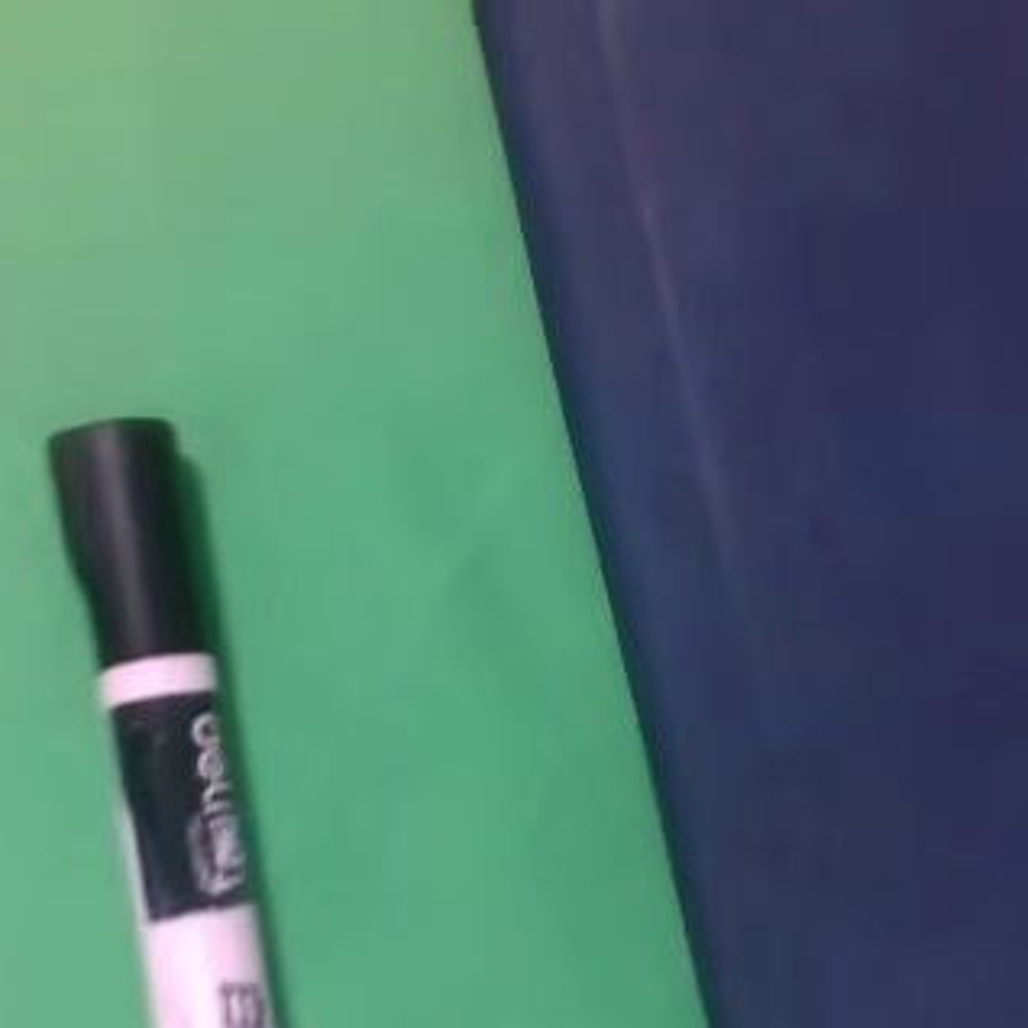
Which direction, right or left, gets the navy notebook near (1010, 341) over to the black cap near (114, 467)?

Left.

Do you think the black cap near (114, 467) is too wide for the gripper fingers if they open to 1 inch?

No.

